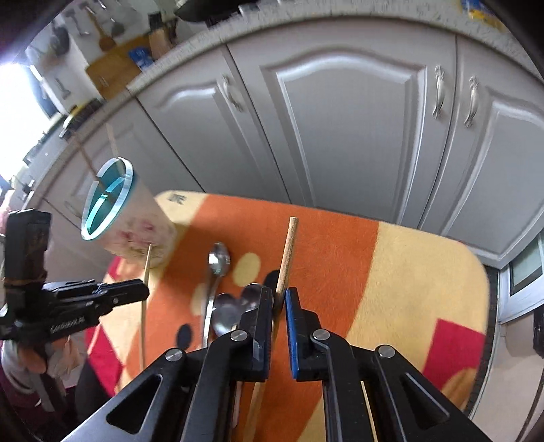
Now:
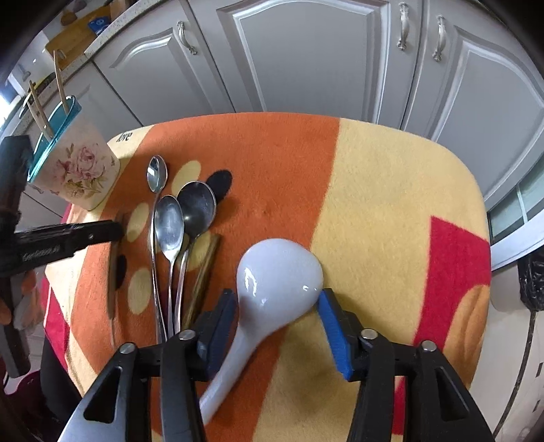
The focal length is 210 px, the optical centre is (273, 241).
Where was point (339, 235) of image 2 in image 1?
[366, 336]
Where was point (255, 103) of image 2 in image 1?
[298, 166]
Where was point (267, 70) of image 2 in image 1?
[311, 137]
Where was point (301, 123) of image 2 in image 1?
[345, 229]
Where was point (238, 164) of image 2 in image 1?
[292, 266]
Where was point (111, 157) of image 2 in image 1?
[168, 226]
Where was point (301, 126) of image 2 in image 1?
[346, 231]
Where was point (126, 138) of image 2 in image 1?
[179, 201]
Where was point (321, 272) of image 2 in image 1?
hidden
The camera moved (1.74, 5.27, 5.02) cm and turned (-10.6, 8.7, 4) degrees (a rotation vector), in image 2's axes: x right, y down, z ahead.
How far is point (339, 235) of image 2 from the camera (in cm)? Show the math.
Match in image 1: (366, 336)
Lens distortion: too large to triangulate
Depth ≈ 13.5 cm
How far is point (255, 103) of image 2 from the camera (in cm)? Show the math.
Match in image 1: (298, 166)
Lens distortion: too large to triangulate
Depth ≈ 46.5 cm
